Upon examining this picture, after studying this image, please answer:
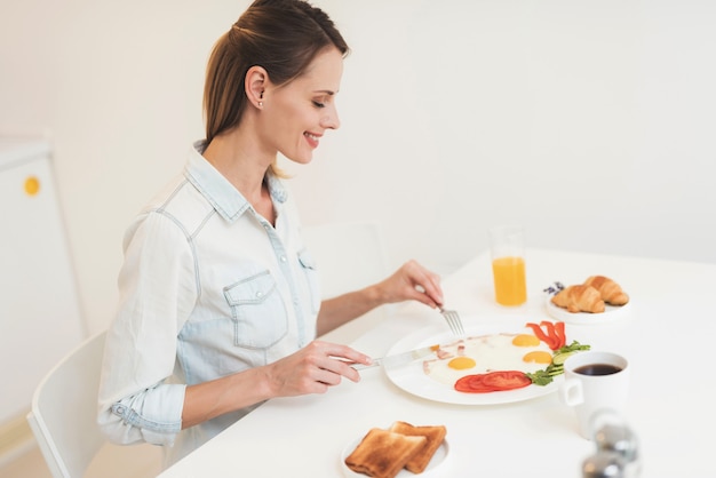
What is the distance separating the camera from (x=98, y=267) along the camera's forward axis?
10.0 feet

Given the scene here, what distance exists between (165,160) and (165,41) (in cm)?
37

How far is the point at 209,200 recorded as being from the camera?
53.6 inches

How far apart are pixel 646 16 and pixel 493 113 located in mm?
444

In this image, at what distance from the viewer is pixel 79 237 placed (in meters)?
3.05

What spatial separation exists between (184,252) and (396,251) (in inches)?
51.9

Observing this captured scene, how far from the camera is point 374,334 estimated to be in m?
1.46

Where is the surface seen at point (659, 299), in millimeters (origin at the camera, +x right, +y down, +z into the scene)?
(494, 98, 1489)

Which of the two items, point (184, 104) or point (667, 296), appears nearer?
point (667, 296)

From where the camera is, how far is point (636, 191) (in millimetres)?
2205

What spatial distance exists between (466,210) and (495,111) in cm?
29

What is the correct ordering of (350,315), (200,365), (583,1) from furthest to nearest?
(583,1) → (350,315) → (200,365)

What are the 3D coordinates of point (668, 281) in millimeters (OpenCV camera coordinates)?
(535, 74, 1565)

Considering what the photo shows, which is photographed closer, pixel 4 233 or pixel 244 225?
pixel 244 225

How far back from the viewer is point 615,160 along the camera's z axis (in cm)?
221

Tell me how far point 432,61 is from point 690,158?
0.69 metres

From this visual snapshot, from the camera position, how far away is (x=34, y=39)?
2.93 metres

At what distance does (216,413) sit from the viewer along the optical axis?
1.27 metres

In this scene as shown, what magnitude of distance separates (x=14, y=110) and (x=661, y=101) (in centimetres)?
206

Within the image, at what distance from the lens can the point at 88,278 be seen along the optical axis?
3.09 metres

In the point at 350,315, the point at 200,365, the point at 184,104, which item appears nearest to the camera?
the point at 200,365

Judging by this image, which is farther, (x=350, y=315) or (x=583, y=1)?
(x=583, y=1)

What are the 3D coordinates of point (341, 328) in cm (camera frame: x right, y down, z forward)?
(-4, 23, 234)
